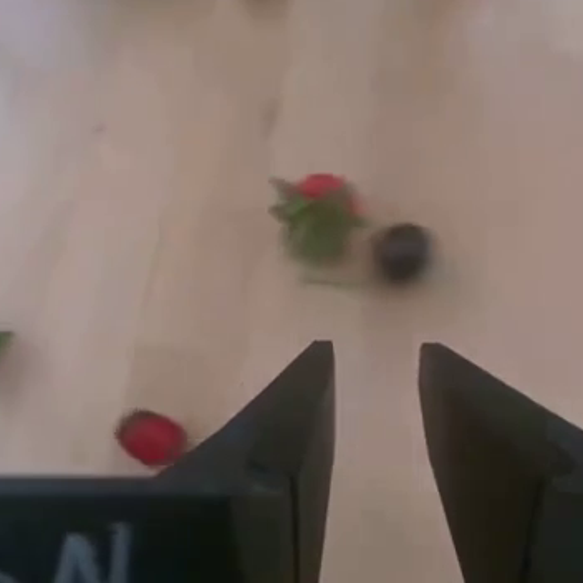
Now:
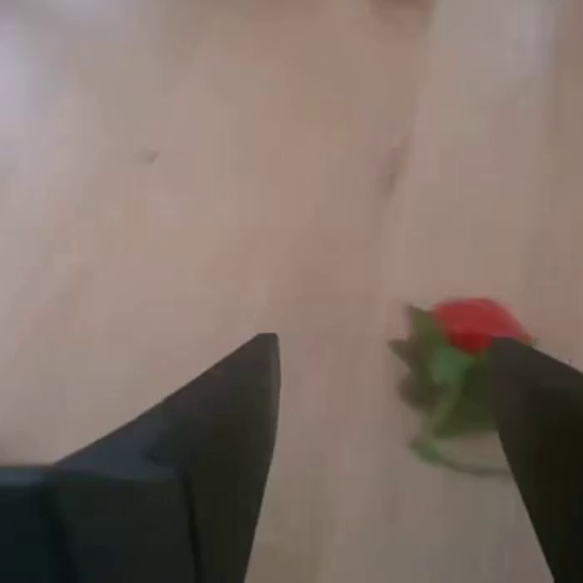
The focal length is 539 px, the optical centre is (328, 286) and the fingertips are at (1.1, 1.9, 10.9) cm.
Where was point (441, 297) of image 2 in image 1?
[306, 181]
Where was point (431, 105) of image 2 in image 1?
[293, 66]
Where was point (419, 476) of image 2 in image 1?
[299, 295]
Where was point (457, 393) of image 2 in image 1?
[307, 226]
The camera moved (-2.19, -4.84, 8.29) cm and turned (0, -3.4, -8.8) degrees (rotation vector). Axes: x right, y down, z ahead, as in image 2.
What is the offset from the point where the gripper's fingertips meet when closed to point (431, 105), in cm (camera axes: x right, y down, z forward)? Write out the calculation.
Match in image 1: (293, 66)
Lens distortion: small
With the camera's turn undone = (293, 66) rotated by (0, 3.4, 8.8) degrees = (359, 66)
Parallax in x = 359 − 431 = -72 px
Pixels from centre = 359 − 328 = 31 px
Depth = (focal length × move right − pixels from centre × move ahead) / parallax = (539 × (-2.19) − 31 × 8.29) / (-72) = (-1180.41 − 256.99) / (-72) = -1437.4 / (-72) = 20.0 cm
Right of the camera = (x − centre x) × depth / focal length = (431 − 328) × 20.0 / 539 = 3.8 cm
Down from the camera = (y − centre y) × depth / focal length = (105 − 286) × 20.0 / 539 = -6.7 cm
From the fingertips = (right, down, depth) − fingertips = (3.8, -6.7, 20.0) − (1.1, 1.9, 10.9) = (2.7, -8.6, 9.1) cm
Between the fingers? no
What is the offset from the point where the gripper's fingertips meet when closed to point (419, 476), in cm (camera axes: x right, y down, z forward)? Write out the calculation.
Match in image 1: (299, 295)
Lens distortion: small
With the camera's turn undone = (299, 295) rotated by (0, 3.4, 8.8) degrees = (330, 293)
Parallax in y = 293 − 476 = -183 px
Pixels from centre = 293 − 286 = 7 px
Depth = (focal length × move down − pixels from centre × move ahead) / parallax = (539 × (-4.84) − 7 × 8.29) / (-183) = (-2608.76 − 58.03) / (-183) = -2666.79 / (-183) = 14.6 cm
Right of the camera = (x − centre x) × depth / focal length = (419 − 328) × 14.6 / 539 = 2.5 cm
Down from the camera = (y − centre y) × depth / focal length = (476 − 286) × 14.6 / 539 = 5.1 cm
From the fingertips = (right, down, depth) − fingertips = (2.5, 5.1, 14.6) − (1.1, 1.9, 10.9) = (1.4, 3.2, 3.7) cm
Between the fingers? no
